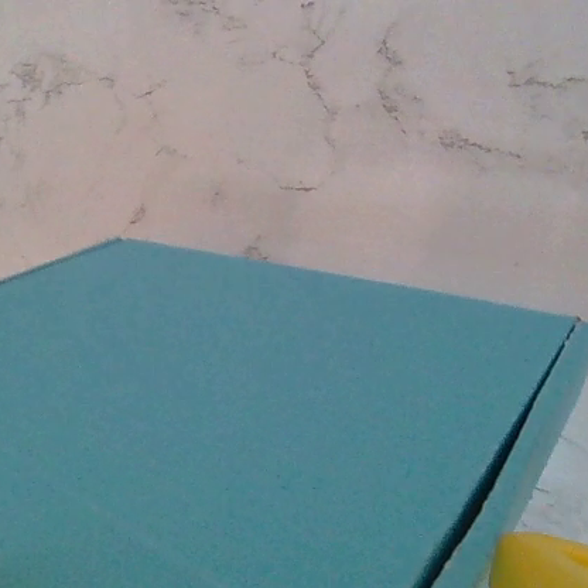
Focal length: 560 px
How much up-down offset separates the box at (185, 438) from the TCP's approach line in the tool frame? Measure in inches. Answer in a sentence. The box at (185, 438) is 0.2 inches up.
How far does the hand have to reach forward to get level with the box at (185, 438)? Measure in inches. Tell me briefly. Looks like 1.1 inches.
